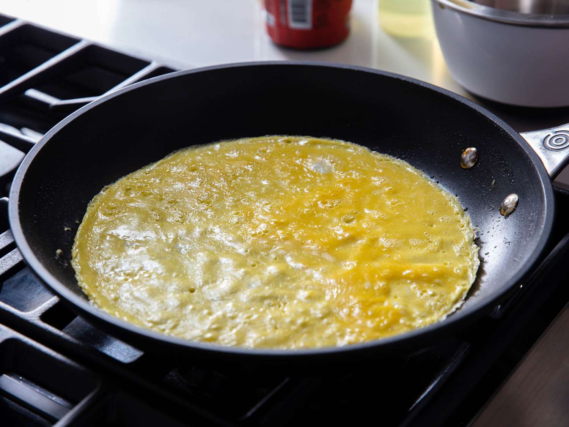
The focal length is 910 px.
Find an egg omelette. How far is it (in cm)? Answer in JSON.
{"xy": [276, 244], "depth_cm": 51.6}
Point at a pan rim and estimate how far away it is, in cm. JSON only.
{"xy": [278, 352], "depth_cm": 39.3}
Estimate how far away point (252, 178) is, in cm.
57.6
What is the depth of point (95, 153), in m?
0.561
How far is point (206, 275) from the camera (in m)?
0.496
